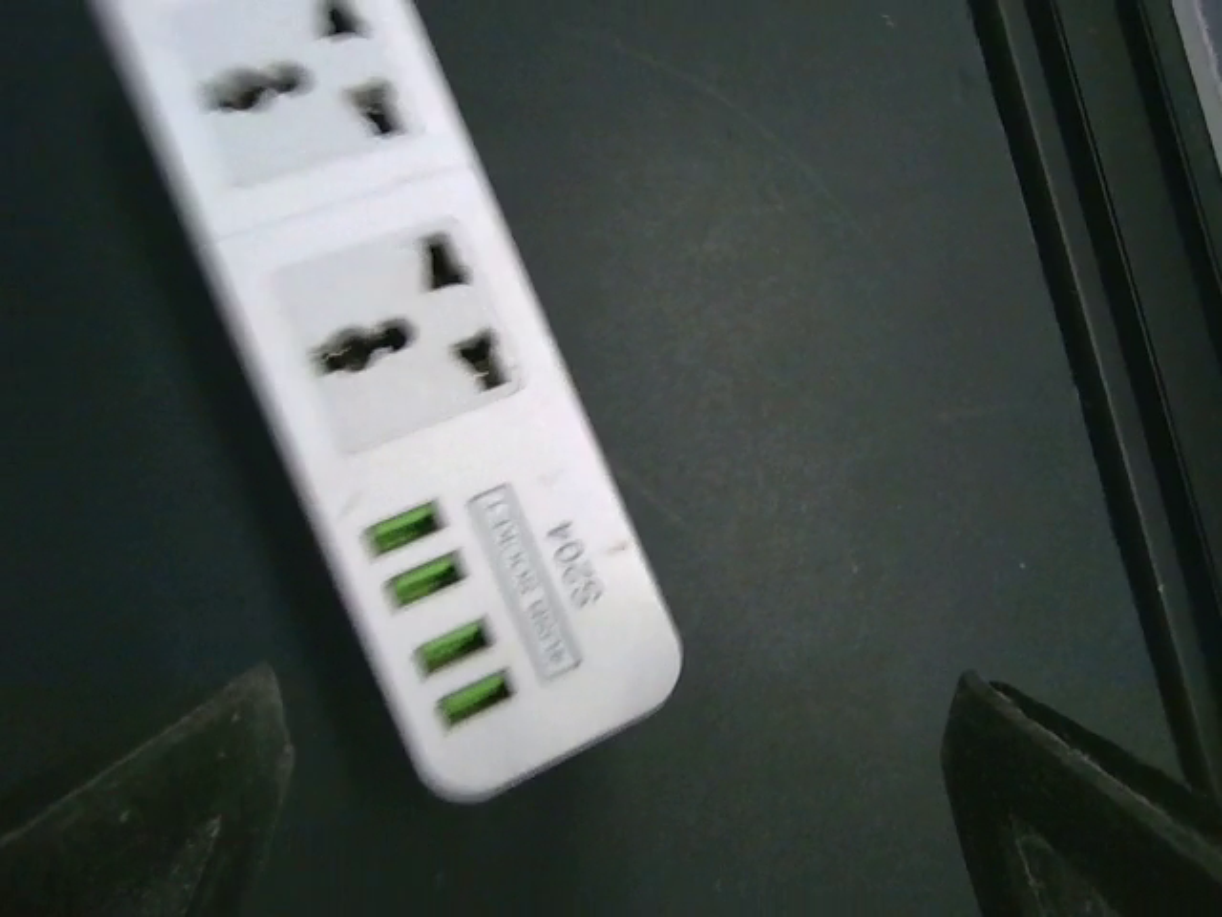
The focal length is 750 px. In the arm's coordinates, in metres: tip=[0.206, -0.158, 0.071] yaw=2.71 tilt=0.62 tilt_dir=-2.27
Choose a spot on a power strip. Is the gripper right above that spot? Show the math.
Power strip: pixel (411, 383)
Where the gripper would land: (581, 681)
Error right in the picture ≈ -0.031 m
Error up in the picture ≈ 0.052 m
Picture right, in the arm's axes = (cos(yaw), sin(yaw)) = (cos(2.71), sin(2.71)) = (-0.908, 0.418)
Picture up, in the arm's axes = (-sin(yaw), cos(yaw)) = (-0.418, -0.908)
Move = error right * picture right + error up * picture up = -0.031 * (-0.908, 0.418) + 0.052 * (-0.418, -0.908) = (0.006, -0.060) m
New position = tip + move = (0.206, -0.158) + (0.006, -0.060) = (0.212, -0.218) m
Length of the move = sqrt(0.006^2 + (-0.060)^2) = 0.060 m
Lined up (within 0.02 m)? 0.060 >= 0.02, so no
